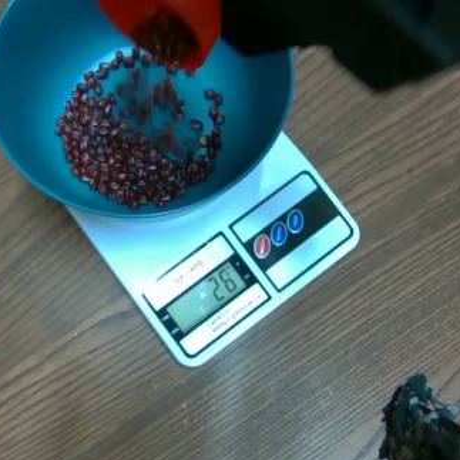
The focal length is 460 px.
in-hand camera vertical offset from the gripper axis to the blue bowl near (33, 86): 0.041 m up.
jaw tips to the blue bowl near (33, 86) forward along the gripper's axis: 0.234 m.
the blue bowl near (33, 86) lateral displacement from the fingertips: 0.085 m to the left.
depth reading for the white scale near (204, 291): 0.305 m.
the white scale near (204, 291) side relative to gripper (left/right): Right.
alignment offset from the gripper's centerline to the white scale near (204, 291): 0.023 m to the right; 0.082 m down.
